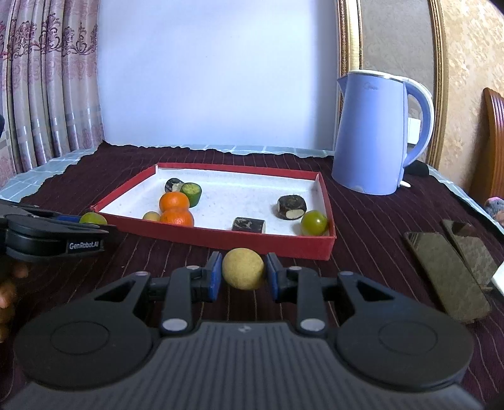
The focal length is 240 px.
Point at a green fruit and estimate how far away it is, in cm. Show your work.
Location: (314, 222)
Opposite edges: (300, 222), (327, 222)
Size in pixels = 327 - 300 = 27 px
Actual size ~ 3.3 cm
Depth = focal length * actual size / size in pixels = 240 * 3.3 / 27 = 29.3 cm
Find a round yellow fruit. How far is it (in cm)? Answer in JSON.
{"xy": [242, 265], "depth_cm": 12.8}
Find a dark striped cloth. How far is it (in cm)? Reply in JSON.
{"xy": [370, 247], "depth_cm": 26.0}
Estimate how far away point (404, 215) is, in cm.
32.1
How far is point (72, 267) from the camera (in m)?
0.22
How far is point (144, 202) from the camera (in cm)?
37.0
